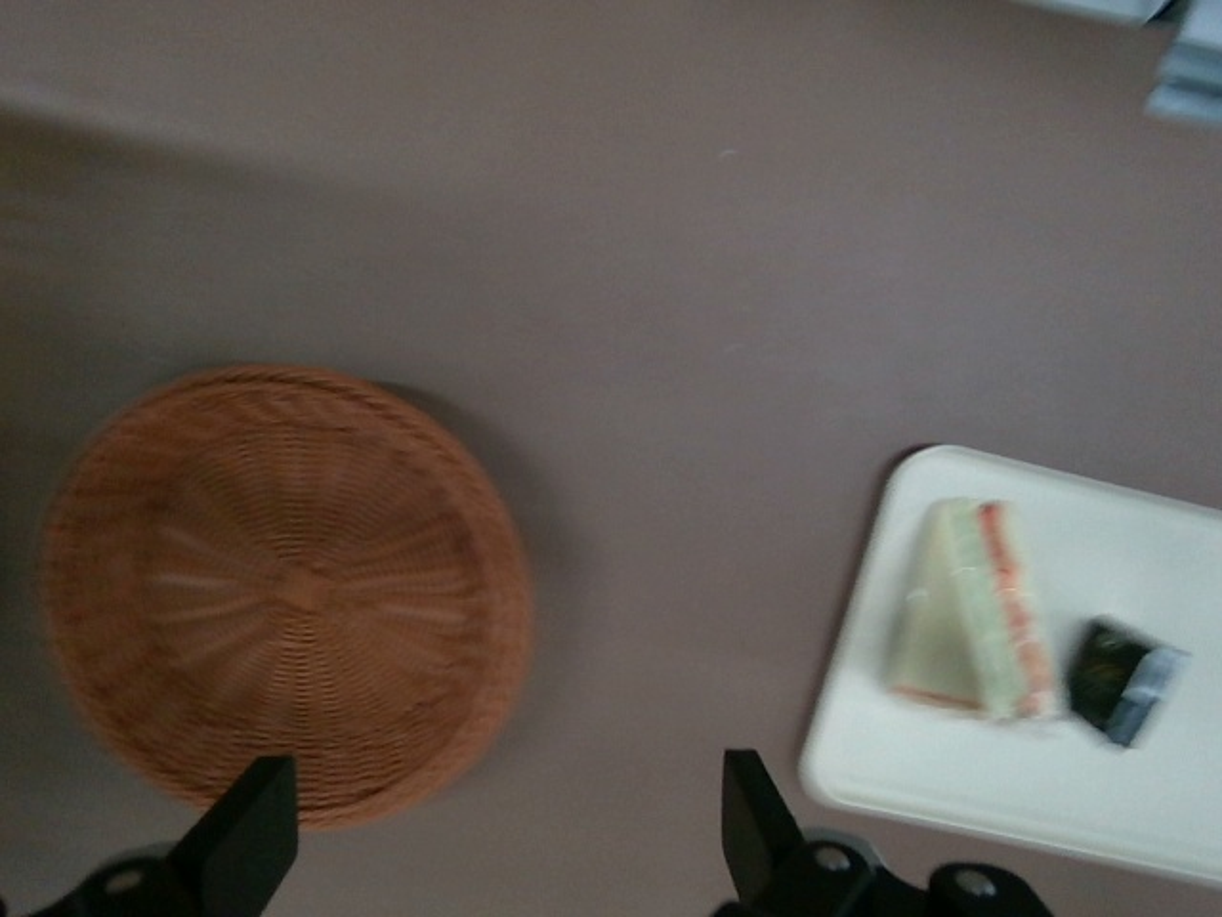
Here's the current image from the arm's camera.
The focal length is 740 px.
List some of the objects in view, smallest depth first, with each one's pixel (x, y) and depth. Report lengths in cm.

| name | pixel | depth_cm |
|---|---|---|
| brown wicker basket | [243, 564] | 48.1 |
| white rectangular tray | [1150, 562] | 50.9 |

